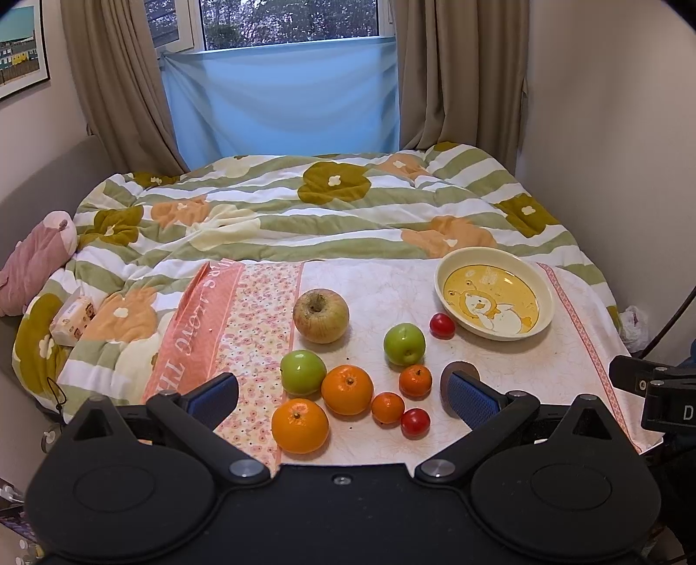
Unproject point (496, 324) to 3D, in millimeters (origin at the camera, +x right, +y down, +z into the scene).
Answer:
(227, 33, 439)

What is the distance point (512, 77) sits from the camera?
108.1 cm

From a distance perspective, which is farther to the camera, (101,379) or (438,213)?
(438,213)

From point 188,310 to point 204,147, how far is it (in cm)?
139.2

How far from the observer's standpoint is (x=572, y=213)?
1.055 metres

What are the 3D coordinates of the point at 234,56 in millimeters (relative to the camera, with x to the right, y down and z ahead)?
(-514, -1179, 1159)

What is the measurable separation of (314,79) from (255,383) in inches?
57.98

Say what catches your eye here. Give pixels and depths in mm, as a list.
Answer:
- striped floral quilt (304, 208): 1029 mm

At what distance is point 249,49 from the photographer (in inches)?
45.16

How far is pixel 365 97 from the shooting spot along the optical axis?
1.366 m

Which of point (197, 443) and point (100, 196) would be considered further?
point (100, 196)

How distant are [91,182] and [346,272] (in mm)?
1389

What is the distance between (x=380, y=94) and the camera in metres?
1.356

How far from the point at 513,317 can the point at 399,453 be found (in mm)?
272

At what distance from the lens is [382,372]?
0.404 m

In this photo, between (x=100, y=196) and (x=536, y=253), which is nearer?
(x=536, y=253)

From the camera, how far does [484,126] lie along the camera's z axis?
128.8 centimetres

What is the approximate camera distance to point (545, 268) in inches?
20.73
